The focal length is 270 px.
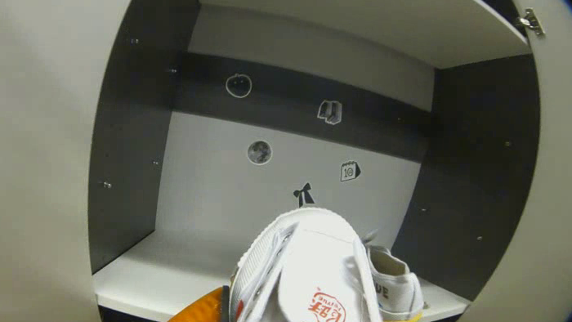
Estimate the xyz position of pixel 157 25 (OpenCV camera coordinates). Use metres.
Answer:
(-0.124, -0.160, 0.210)

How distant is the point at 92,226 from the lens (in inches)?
6.46

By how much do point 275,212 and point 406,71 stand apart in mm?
394

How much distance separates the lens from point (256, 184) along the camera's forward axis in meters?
0.435

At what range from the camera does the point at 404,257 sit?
0.474 meters

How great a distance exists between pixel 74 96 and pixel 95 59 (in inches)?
1.32

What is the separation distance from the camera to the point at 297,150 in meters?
0.436

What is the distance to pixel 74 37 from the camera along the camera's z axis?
3.73 inches

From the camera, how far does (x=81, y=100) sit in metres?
0.124

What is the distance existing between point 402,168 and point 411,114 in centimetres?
12.2

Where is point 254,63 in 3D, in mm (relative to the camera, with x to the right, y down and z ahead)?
(-45, -176, 386)

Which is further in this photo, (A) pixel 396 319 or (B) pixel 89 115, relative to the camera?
(A) pixel 396 319

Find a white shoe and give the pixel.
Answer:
[309, 284]

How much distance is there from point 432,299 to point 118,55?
1.631 ft

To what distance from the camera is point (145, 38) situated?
194 mm

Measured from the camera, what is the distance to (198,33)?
0.356 m

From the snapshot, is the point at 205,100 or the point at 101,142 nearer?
the point at 101,142

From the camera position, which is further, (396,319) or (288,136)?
(288,136)
